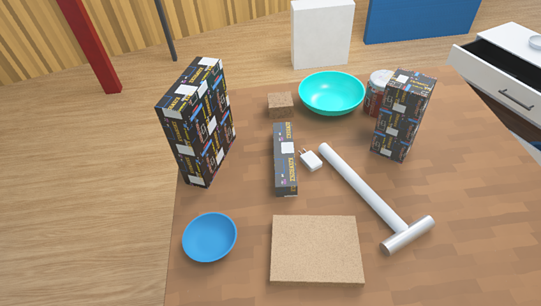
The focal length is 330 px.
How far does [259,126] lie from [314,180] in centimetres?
21.6

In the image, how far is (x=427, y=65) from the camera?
2.437 meters

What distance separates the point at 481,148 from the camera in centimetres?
74.0

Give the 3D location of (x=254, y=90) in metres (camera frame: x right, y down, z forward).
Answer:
(-0.047, -0.178, 0.934)

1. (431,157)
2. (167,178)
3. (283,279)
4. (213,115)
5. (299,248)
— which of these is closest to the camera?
(283,279)

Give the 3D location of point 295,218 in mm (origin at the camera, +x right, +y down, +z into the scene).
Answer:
(48, 125, 623)

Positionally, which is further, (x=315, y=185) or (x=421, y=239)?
(x=315, y=185)

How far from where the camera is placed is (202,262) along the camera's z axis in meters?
0.595

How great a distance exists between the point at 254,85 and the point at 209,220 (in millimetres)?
1867

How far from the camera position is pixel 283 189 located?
0.662 m

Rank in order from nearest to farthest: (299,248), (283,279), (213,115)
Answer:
(283,279) < (299,248) < (213,115)

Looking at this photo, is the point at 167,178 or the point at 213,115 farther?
the point at 167,178

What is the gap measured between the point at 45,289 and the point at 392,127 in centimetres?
162.0

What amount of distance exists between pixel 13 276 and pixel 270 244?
1536 mm

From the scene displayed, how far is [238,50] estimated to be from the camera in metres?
2.744

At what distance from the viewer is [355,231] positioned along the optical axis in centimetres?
59.8

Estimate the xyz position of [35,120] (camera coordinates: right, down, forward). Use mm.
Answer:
(-1634, -228, 2266)

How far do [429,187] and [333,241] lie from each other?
9.86 inches

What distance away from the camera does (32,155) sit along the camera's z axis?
2029 mm

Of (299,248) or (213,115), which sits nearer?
(299,248)

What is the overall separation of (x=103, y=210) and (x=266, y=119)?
1.295 meters

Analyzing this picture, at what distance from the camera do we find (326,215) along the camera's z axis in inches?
24.52

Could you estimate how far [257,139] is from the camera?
800 mm
